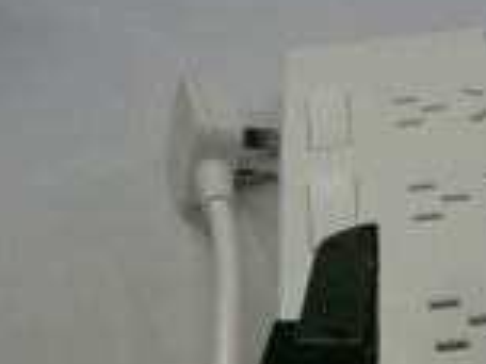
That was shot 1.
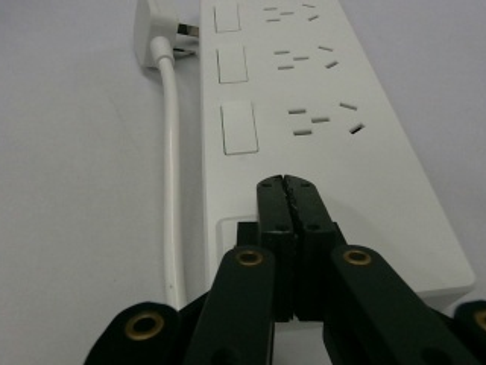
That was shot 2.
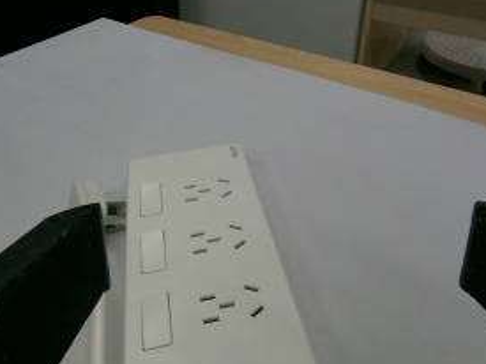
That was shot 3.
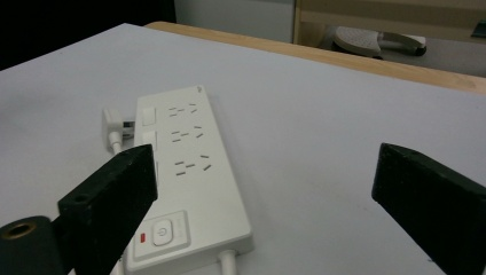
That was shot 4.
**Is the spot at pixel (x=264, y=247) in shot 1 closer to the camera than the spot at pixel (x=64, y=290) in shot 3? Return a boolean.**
false

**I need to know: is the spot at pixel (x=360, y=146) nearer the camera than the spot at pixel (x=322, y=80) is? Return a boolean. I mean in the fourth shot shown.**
true

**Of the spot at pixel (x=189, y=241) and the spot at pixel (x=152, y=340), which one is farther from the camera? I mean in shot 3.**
the spot at pixel (x=189, y=241)

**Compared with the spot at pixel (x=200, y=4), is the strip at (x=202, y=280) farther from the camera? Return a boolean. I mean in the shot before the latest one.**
false

